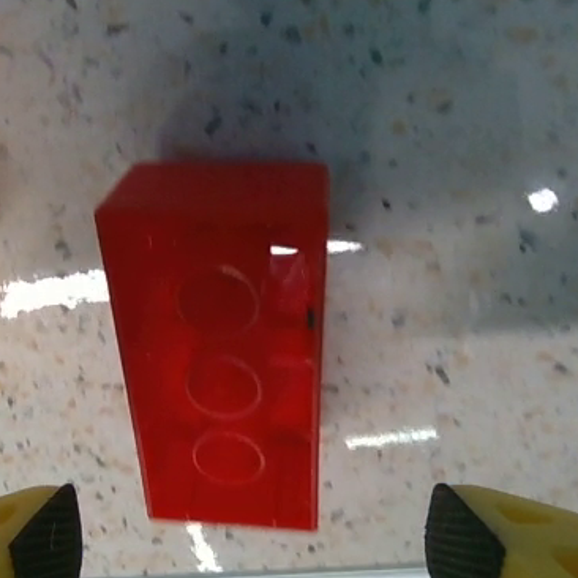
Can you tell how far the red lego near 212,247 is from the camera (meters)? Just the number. 0.086
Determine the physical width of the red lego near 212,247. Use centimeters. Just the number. 3.2
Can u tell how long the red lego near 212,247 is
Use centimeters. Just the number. 6.4
